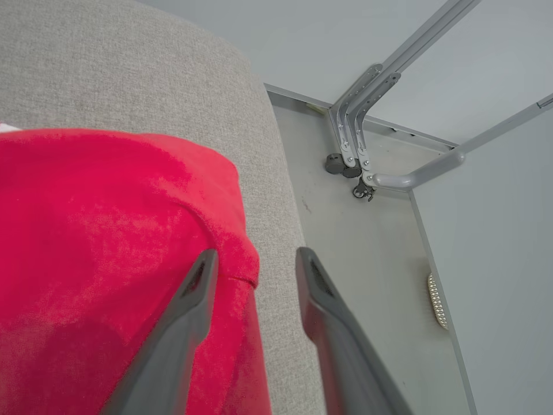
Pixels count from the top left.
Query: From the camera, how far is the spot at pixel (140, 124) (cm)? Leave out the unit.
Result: 20.2
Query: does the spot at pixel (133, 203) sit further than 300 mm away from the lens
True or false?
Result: false
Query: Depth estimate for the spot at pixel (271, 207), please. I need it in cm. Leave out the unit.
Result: 24.7
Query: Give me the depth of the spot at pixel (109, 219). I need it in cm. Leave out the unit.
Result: 12.4
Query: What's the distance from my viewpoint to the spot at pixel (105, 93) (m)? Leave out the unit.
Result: 0.196
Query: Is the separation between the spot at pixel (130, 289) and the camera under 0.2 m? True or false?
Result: true
